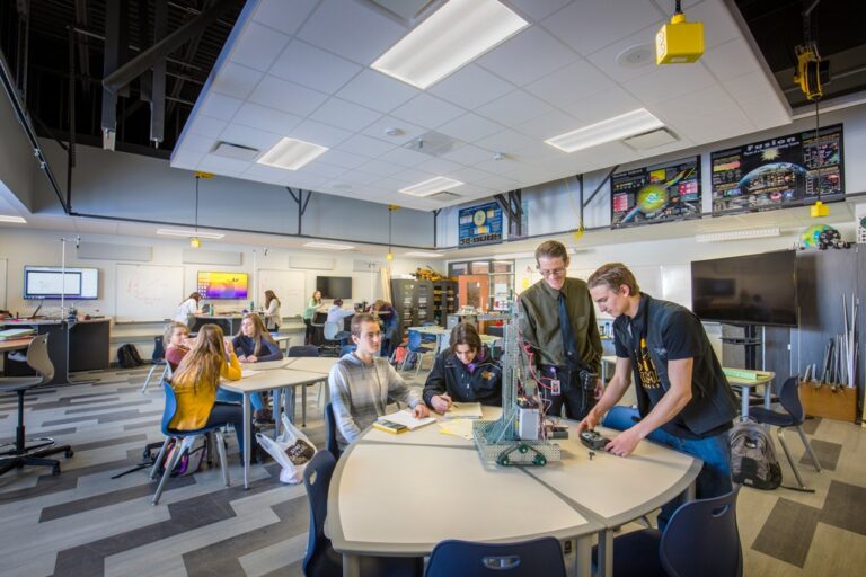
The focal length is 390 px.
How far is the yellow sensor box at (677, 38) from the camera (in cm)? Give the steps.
Opposite edges: (679, 13), (679, 63)
Real size: about 21.8 cm
Size in pixels = 63 - 13 = 50 px
Depth = focal length * real size / size in pixels = 390 * 21.8 / 50 = 170.0 cm
